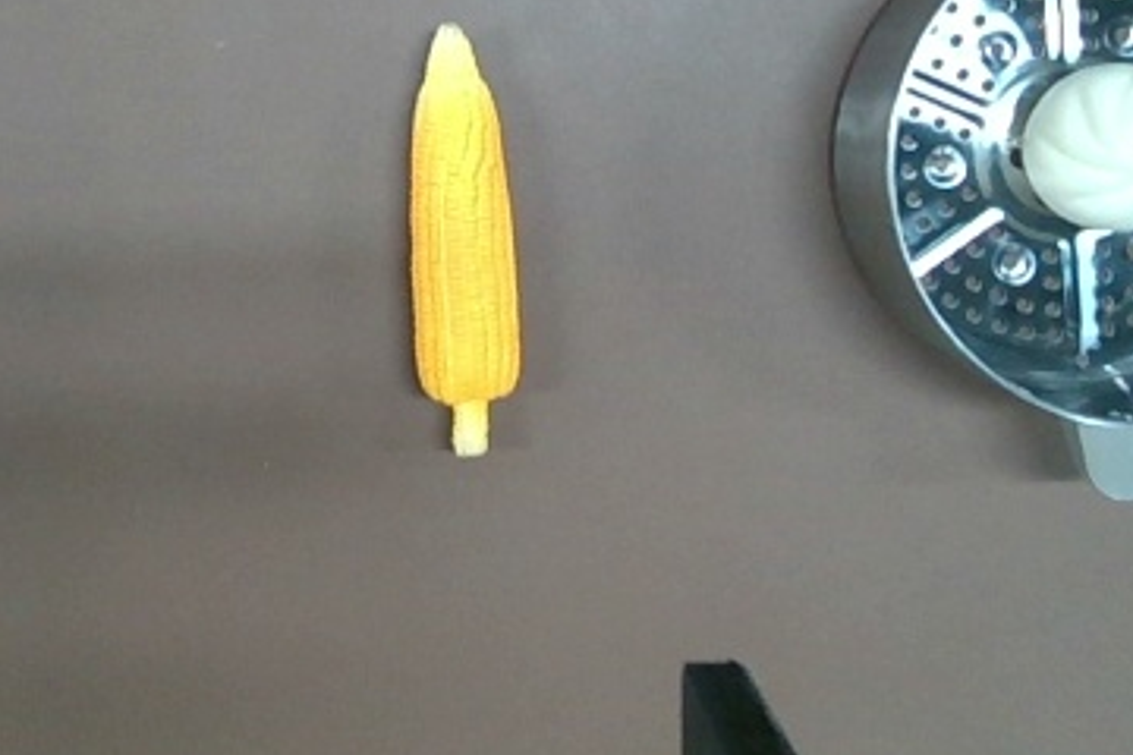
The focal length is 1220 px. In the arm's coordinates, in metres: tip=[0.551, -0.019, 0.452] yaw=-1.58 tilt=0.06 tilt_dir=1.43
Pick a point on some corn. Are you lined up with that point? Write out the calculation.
Corn: pixel (467, 268)
Spot straight below the gripper: (426, 272)
Error right in the picture ≈ 0.019 m
Error up in the picture ≈ 0.002 m
Picture right, in the arm's axes = (cos(yaw), sin(yaw)) = (cos(-1.58), sin(-1.58)) = (-0.009, -1.000)
Picture up, in the arm's axes = (-sin(yaw), cos(yaw)) = (1.000, -0.009)
Move = error right * picture right + error up * picture up = 0.019 * (-0.009, -1.000) + 0.002 * (1.000, -0.009) = (0.002, -0.019) m
New position = tip + move = (0.551, -0.019) + (0.002, -0.019) = (0.553, -0.038) m
Length of the move = sqrt(0.002^2 + (-0.019)^2) = 0.019 m
Lined up (within 0.02 m)? 0.019 < 0.02, so yes
